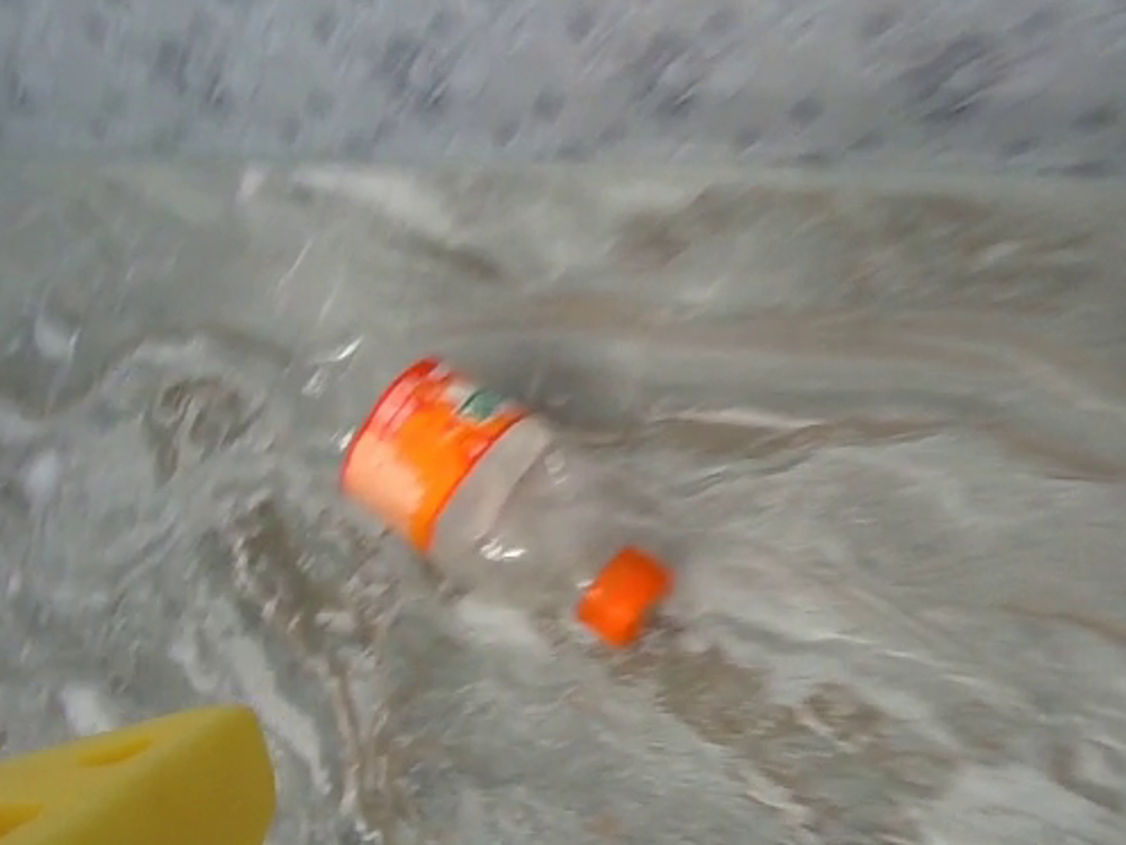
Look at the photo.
[INFO] the orange label aperture needed: 2 inches.
[INFO] lens-to-orange label distance: 11 inches.
[INFO] breadth of the orange-labelled bottle: 2 inches.
[INFO] length of the orange-labelled bottle: 4 inches.
